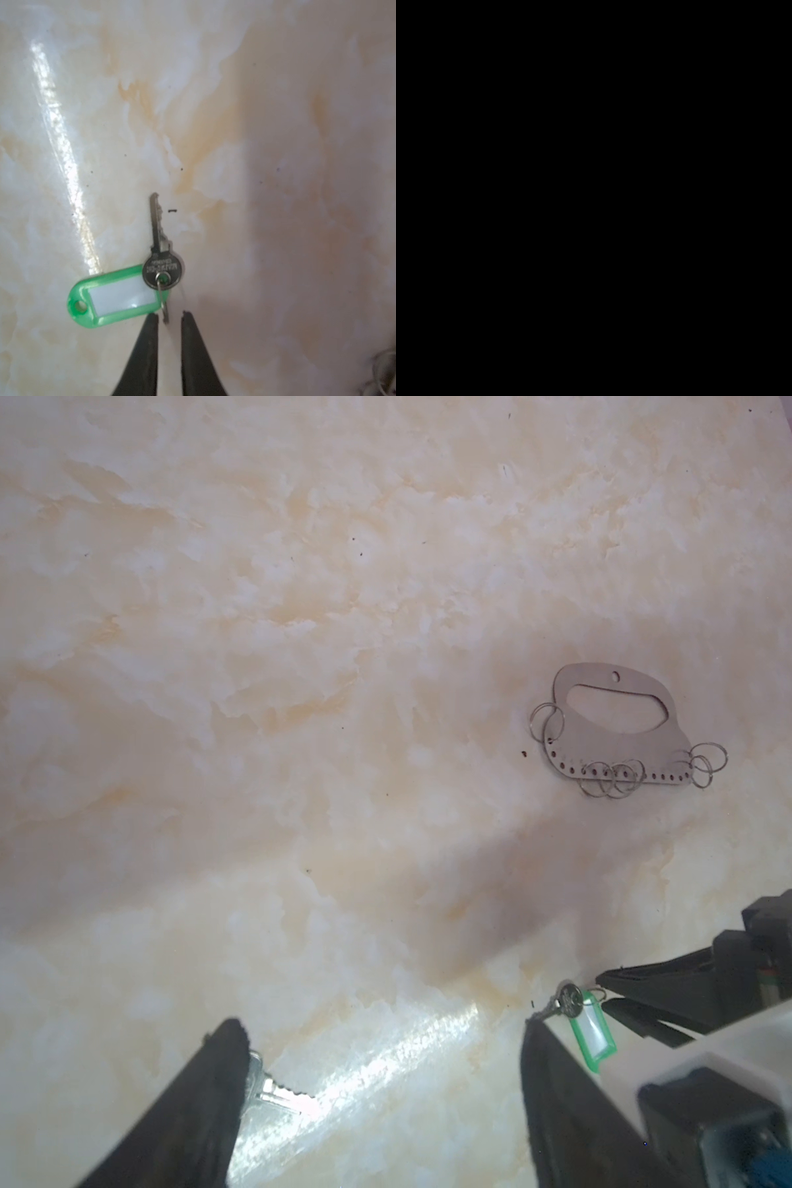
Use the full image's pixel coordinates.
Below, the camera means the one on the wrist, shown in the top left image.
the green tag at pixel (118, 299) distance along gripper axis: 0.013m
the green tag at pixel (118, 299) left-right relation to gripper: left
